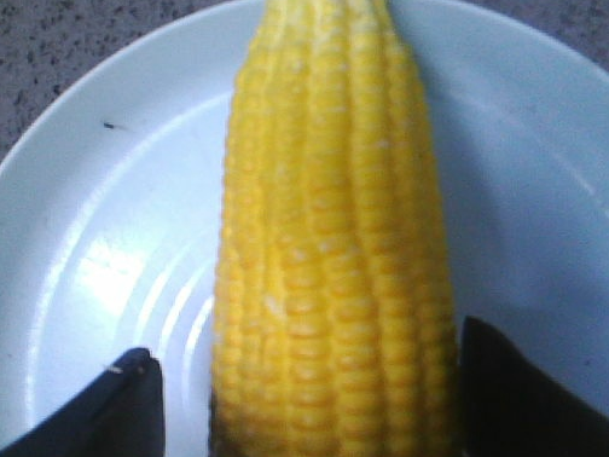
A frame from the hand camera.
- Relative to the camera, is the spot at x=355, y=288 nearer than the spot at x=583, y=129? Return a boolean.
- true
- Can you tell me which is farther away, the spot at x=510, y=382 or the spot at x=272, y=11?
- the spot at x=272, y=11
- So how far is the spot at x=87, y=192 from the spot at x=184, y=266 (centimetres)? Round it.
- 3 cm
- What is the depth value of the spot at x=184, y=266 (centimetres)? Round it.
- 15 cm
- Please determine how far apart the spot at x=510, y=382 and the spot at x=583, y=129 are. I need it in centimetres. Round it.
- 7 cm
